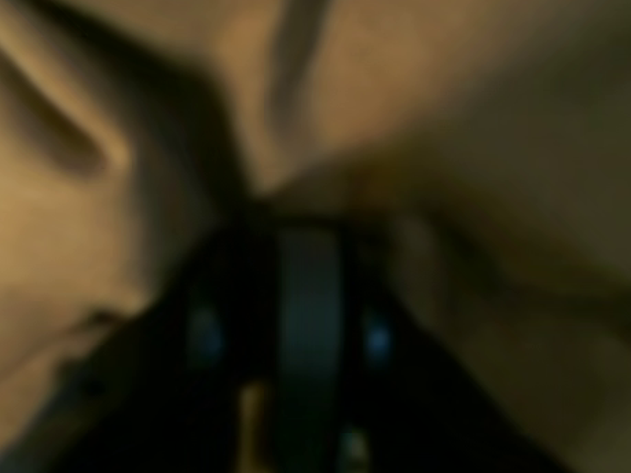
### Estimate depth: the surface at (x=462, y=72). Round it.
About 12cm.

### Work out how far the surface at (x=327, y=110) is from the camera's viewpoint. Round it.
The camera is 12cm from the surface at (x=327, y=110).

### What's the distance from my viewpoint to the surface at (x=454, y=171)? Round it.
About 12cm.

### Please tell me the depth of the surface at (x=578, y=102) as seen from the camera. Round it.
12cm.

### What depth does the camera see the surface at (x=408, y=102) at? Round it.
Around 12cm.

### Tell me how far it is between the surface at (x=408, y=102) and the surface at (x=578, y=102). Round it.
Looks like 3cm.

### How far is the surface at (x=608, y=98) from where the picture was taken? Round it.
Roughly 12cm.

### What depth would a depth sensor at the camera report for the surface at (x=568, y=160)? Round it.
Estimated at 12cm.

